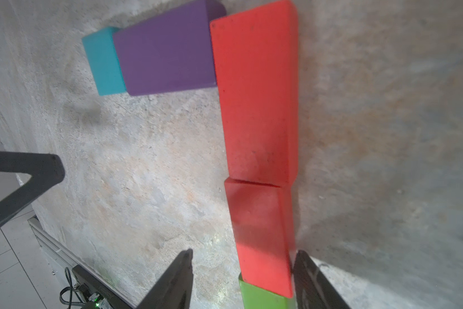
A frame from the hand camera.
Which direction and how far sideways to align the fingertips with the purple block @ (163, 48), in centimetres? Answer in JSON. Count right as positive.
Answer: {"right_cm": -3.7}
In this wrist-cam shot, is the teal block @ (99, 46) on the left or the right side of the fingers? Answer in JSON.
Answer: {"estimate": "left"}
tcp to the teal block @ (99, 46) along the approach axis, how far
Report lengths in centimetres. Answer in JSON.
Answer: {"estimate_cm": 5.4}
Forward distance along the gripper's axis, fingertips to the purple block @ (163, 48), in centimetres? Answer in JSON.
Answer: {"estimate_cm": 3.2}
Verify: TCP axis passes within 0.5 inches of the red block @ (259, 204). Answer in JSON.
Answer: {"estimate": false}
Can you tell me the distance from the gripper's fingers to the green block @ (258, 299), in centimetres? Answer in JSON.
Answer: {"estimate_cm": 3.5}
